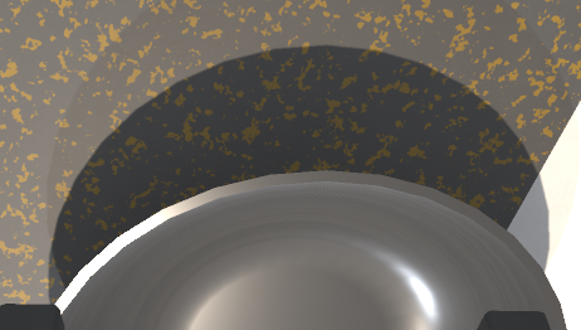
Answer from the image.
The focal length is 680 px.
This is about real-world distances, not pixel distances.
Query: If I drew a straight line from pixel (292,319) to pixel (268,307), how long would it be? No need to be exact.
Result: 1 cm.
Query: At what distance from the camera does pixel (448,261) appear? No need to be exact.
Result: 21 cm.
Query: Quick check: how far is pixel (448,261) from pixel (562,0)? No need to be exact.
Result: 8 cm.
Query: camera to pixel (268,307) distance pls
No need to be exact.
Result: 22 cm.
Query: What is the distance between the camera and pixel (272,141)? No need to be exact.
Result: 20 cm.
